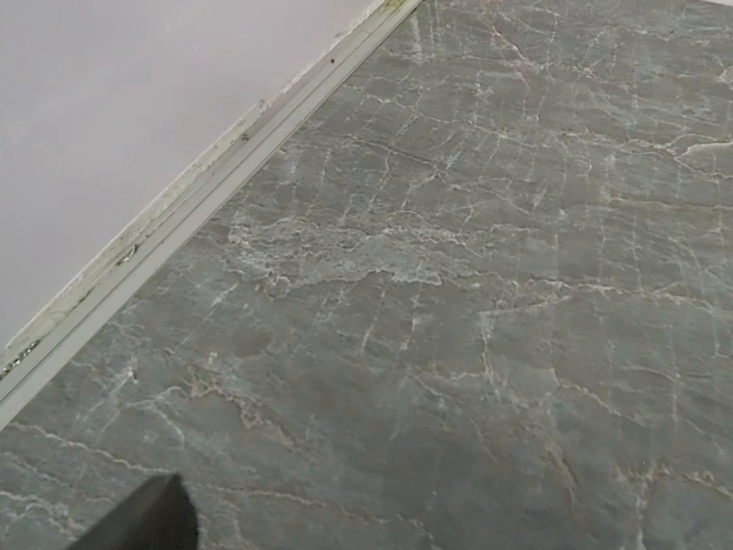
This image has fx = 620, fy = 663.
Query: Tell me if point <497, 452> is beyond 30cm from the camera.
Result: no
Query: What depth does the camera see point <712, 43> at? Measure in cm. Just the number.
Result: 32
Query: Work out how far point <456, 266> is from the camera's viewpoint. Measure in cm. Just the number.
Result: 26
